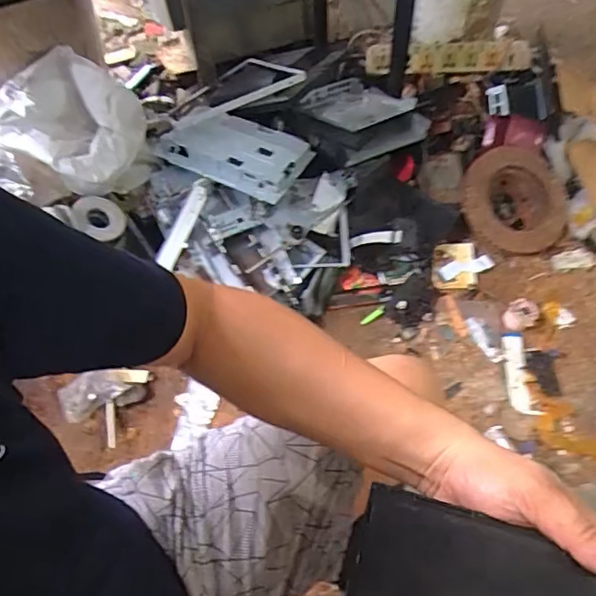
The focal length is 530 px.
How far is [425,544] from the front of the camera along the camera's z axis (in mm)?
308

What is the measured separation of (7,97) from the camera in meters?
1.140

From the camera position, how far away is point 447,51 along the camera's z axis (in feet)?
4.429

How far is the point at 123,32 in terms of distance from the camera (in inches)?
78.06

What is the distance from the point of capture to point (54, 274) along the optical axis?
0.328 meters

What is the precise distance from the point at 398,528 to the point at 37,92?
4.053 feet

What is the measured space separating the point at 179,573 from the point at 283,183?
780 mm

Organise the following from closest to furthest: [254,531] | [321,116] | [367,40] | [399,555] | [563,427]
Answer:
1. [399,555]
2. [254,531]
3. [563,427]
4. [321,116]
5. [367,40]

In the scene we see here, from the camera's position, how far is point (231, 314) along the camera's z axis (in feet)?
1.307

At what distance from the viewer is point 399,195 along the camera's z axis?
1.200m

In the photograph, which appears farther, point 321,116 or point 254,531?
point 321,116

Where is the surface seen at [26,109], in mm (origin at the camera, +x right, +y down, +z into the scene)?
(-582, -405, 1141)

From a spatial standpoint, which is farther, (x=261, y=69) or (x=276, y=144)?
(x=261, y=69)

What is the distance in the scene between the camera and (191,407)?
105.4 centimetres

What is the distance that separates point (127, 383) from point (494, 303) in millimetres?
779

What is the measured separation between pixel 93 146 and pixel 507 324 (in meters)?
0.956

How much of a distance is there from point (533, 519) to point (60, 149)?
1.162 meters

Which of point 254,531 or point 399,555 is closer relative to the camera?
point 399,555

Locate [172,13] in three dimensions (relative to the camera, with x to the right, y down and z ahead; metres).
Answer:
(-0.335, -0.758, 1.415)

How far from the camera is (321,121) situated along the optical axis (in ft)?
3.988

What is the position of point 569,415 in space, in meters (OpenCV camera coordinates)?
(0.513, 0.222, 1.004)

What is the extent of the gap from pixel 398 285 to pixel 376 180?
0.776 ft

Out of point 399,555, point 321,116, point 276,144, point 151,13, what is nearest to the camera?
point 399,555
